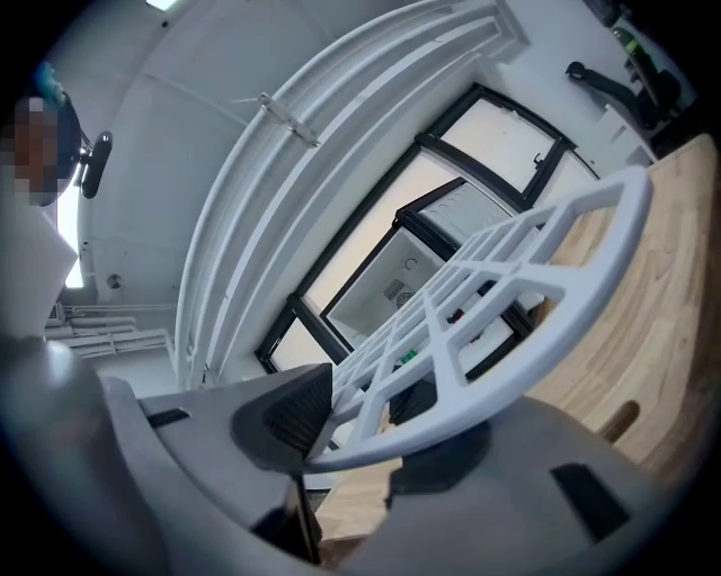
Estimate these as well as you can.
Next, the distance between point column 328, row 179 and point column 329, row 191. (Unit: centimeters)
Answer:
10.6
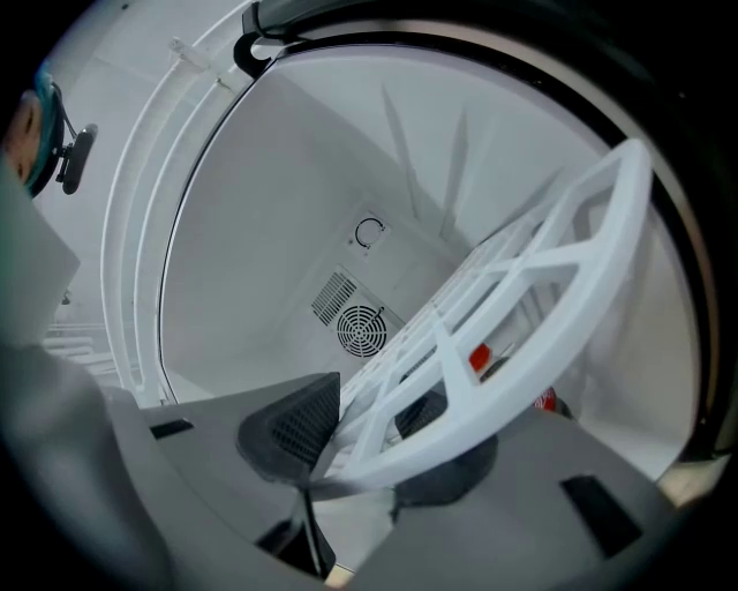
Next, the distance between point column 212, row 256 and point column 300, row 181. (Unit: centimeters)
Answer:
11.6
